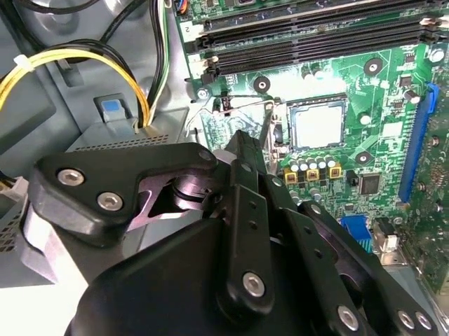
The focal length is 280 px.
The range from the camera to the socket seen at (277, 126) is 21.1cm.
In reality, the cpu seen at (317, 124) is 3.8cm wide.
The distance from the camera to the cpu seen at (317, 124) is 20.5cm.
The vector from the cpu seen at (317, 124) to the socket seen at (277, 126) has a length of 2.9cm.
